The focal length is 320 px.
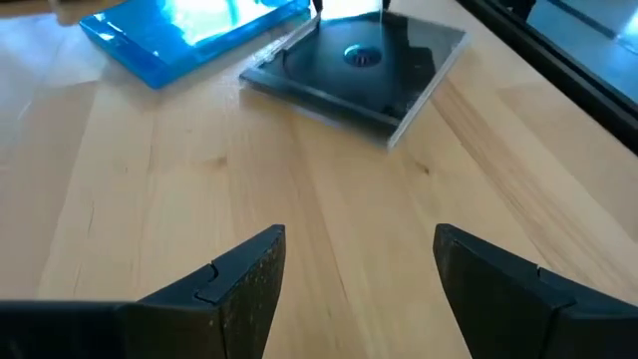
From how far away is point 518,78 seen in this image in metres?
0.232

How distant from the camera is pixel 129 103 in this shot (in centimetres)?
23.5

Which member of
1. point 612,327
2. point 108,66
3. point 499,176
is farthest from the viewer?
point 108,66

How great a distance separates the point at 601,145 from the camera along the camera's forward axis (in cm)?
19.1

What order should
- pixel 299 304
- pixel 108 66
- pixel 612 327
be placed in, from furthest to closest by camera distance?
pixel 108 66
pixel 299 304
pixel 612 327

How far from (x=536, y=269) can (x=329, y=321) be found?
8.9 cm

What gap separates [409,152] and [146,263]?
155 mm

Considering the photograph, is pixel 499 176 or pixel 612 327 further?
pixel 499 176

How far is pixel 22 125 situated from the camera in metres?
0.225

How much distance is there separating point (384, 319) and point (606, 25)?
2.316 metres

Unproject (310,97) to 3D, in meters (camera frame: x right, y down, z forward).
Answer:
(-0.008, -0.059, 0.223)

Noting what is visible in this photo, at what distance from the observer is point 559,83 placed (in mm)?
228

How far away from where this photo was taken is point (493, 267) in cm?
7.2

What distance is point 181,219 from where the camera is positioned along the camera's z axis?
0.563 ft

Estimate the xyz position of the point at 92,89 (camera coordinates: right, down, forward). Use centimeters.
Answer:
(-17.8, -7.2, 24.7)

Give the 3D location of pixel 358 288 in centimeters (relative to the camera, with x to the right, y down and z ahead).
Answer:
(1.6, 4.8, 14.5)

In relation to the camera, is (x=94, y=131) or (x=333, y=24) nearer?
(x=94, y=131)

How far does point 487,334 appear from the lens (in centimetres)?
7.5

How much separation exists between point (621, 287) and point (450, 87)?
0.493ft

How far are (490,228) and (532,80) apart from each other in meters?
0.138

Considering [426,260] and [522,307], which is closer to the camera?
[522,307]

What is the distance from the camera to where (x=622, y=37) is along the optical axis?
5.293 feet

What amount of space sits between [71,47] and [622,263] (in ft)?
1.381
